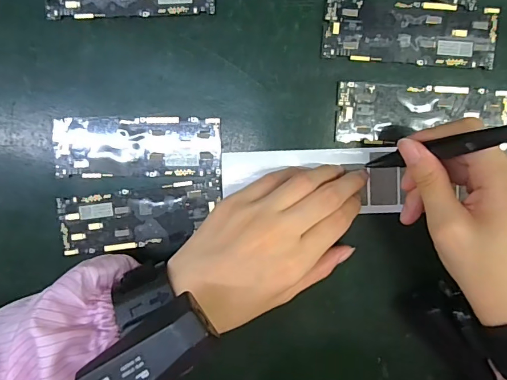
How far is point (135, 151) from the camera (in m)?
0.30
